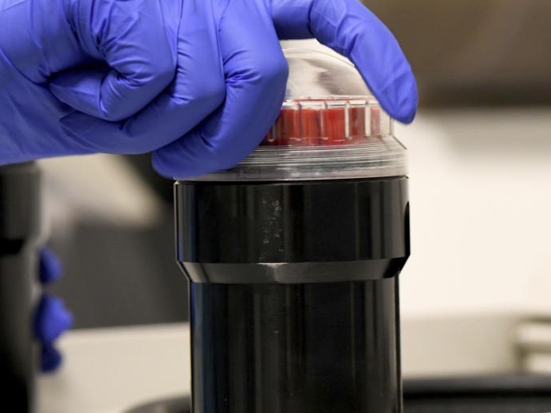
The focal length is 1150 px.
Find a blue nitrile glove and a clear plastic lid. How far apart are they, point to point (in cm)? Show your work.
Blue nitrile glove: pixel (109, 61), depth ≈ 46.7 cm
Clear plastic lid: pixel (323, 127), depth ≈ 44.5 cm
Difference in the image plane ≈ 8.8 cm
Depth difference = 46.7 - 44.5 = 2.2 cm
Straight-line distance = √(difference in the image plane² + depth difference²) = √(8.8² + 2.2²) = 9.1 cm
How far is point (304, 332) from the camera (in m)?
0.436
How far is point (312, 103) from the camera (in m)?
0.450
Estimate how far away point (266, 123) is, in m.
0.441
